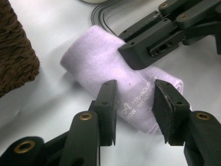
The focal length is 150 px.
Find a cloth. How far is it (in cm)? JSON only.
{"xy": [103, 62], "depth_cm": 10.6}
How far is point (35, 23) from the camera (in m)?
0.14
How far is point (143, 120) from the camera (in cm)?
9.6
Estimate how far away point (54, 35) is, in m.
0.14
